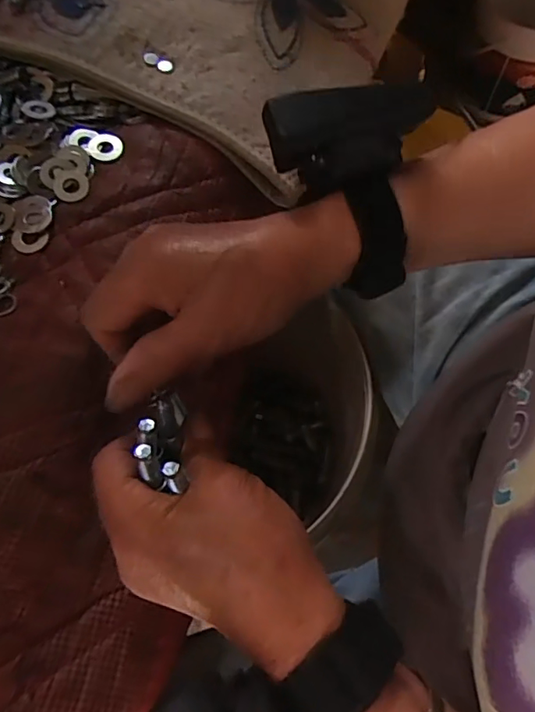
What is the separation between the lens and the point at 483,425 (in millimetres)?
288

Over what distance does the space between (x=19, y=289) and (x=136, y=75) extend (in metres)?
0.17

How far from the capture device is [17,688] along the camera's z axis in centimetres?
24.1

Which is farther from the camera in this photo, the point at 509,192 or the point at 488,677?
the point at 509,192

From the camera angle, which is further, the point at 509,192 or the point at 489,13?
the point at 489,13

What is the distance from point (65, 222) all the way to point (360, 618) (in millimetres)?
270

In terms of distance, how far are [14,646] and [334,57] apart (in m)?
0.44

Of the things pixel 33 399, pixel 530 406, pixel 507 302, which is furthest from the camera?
pixel 507 302

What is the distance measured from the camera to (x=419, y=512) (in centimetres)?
29.0

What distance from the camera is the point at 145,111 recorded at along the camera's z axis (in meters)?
0.36

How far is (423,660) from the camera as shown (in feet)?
0.87

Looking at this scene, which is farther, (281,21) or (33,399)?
(281,21)

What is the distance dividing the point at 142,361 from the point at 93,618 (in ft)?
0.46

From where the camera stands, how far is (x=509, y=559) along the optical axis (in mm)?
185

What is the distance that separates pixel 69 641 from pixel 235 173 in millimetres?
291

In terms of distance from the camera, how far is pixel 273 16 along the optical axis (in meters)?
0.40

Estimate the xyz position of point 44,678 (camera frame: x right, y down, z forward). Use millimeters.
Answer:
(-104, 151, 248)

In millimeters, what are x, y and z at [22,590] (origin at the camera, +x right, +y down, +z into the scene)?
(-118, 112, 254)

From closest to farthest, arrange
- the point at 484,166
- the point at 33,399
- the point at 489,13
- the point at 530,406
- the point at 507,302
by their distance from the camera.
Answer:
1. the point at 530,406
2. the point at 484,166
3. the point at 33,399
4. the point at 507,302
5. the point at 489,13

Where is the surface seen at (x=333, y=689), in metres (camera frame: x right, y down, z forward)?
(0.023, 0.117, 0.186)

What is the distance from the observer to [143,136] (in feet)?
1.15

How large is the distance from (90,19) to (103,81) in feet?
0.20

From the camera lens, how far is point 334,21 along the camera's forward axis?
1.365 feet
